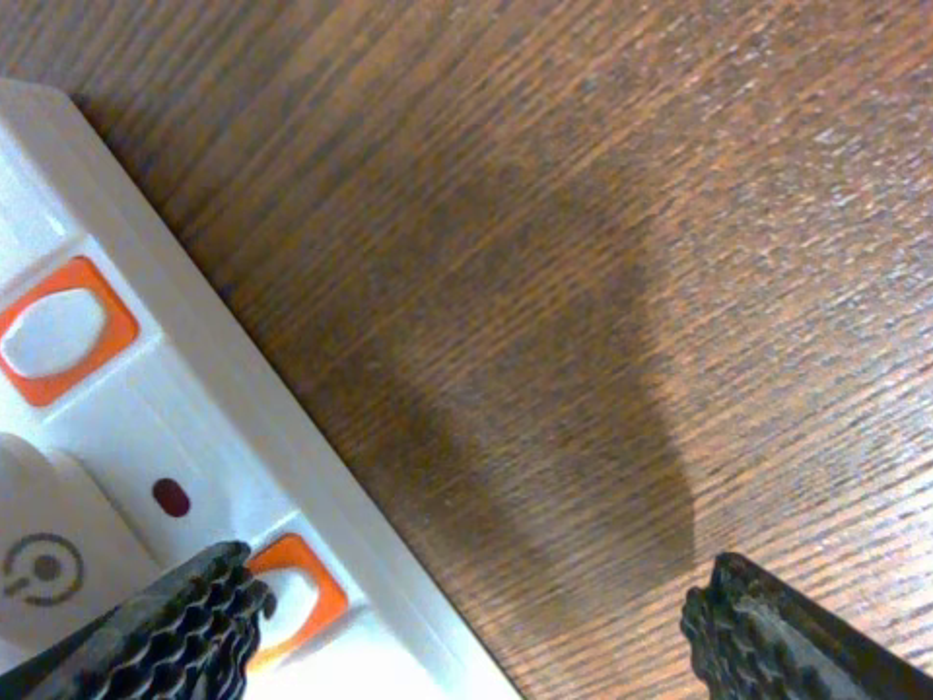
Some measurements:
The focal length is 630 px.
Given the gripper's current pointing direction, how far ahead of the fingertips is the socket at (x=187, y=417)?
1.2 centimeters.
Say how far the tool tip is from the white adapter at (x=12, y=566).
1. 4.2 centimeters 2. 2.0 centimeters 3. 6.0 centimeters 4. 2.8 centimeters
3. 6.0 centimeters
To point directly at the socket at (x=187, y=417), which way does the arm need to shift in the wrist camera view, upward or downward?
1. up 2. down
1. up
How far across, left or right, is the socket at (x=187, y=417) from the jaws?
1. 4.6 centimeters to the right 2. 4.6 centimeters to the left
2. 4.6 centimeters to the left
